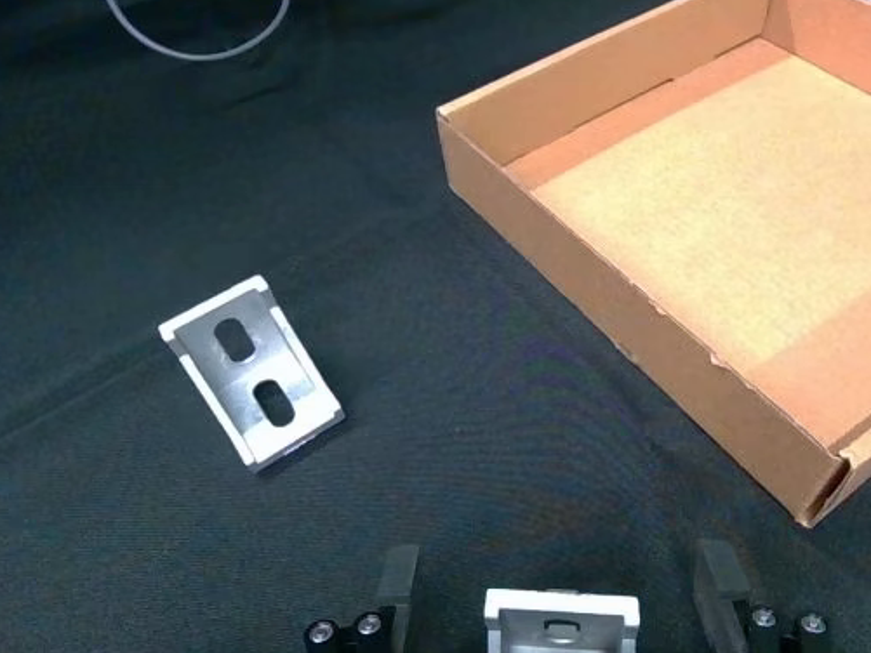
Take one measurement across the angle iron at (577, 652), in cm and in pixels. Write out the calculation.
Actual span ≈ 3.7 cm
Opposite edges: (487, 652), (635, 652)
Span in pixels = 635 − 487 = 148 px
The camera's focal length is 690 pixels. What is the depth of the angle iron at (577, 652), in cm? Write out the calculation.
Distance from the camera = focal length × actual span ÷ span in pixels = 690 × 3.7 ÷ 148 = 17.2 cm
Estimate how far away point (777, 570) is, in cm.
19.8
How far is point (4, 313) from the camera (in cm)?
27.3
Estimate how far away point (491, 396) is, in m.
0.239
